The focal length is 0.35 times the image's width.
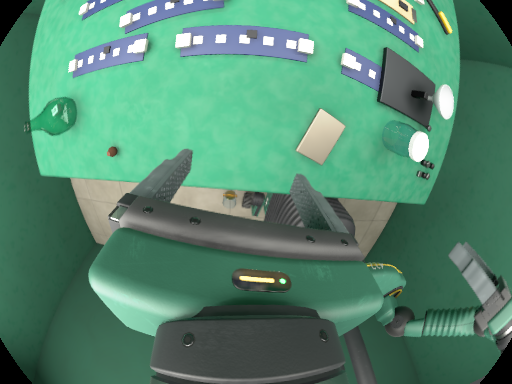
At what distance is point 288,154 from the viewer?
17.77 inches

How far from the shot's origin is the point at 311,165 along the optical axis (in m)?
0.47

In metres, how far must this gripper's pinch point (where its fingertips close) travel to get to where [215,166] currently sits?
0.29

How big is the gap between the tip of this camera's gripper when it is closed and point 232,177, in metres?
0.29

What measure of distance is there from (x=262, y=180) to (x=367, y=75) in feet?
1.40

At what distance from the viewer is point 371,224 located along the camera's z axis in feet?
5.41

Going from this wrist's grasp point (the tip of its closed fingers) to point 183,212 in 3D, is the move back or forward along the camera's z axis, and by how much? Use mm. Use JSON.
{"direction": "back", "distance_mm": 115}

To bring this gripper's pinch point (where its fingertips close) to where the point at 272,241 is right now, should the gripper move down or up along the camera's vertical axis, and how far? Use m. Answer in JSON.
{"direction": "down", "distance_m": 0.041}

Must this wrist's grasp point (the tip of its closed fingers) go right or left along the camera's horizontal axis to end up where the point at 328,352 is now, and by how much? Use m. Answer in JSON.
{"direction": "right", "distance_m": 0.030}

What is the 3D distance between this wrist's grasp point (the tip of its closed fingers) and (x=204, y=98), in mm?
291

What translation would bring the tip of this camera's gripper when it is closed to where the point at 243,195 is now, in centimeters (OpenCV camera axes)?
(-8.2, 4.8, 116.6)

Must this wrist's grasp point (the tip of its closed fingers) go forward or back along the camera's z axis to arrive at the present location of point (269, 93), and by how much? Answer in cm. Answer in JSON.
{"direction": "forward", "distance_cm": 18.8}

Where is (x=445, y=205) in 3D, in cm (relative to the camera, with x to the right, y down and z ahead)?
(164.6, 11.7, 90.3)

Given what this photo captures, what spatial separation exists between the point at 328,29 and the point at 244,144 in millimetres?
385

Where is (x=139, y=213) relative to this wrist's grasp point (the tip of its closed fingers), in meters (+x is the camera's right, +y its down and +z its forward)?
(-0.033, 0.030, -0.125)

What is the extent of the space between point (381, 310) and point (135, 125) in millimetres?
906

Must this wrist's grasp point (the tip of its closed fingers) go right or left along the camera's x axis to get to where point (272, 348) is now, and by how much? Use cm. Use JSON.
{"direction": "right", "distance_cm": 1.6}

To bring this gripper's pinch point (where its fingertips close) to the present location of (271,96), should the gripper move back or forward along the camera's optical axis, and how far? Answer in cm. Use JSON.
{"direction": "forward", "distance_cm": 19.2}

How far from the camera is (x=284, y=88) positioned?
0.37 meters

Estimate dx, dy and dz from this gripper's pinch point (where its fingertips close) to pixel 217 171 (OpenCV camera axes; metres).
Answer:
(-0.089, -0.033, 0.278)
